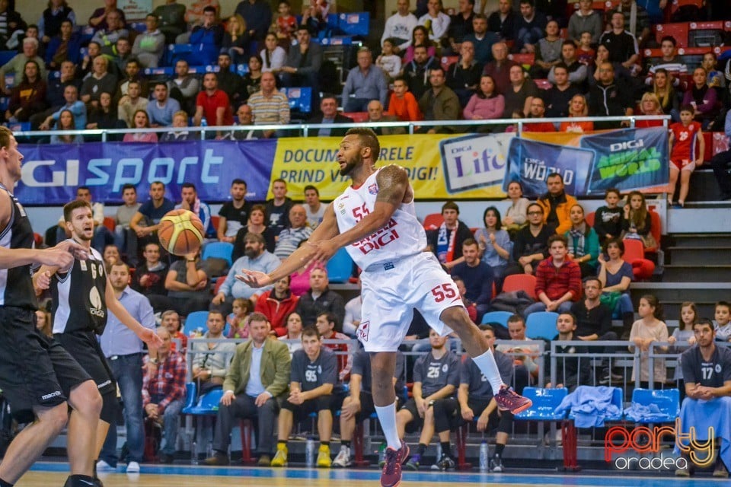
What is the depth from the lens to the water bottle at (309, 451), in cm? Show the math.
Edge pixels: (310, 439), (310, 467)
Real size across the view ≈ 31.1 cm
Size in the image = 467 - 439 = 28 px
Focal length ≈ 1060 px
Distance = focal length · real size / size in the image = 1060 · 31.1 / 28 = 1177.4 cm
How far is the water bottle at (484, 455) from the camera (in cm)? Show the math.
Edge pixels: (483, 441), (483, 472)
Real size across the view ≈ 32.9 cm
Size in the image = 472 - 441 = 31 px
Distance = focal length · real size / size in the image = 1060 · 32.9 / 31 = 1125.0 cm
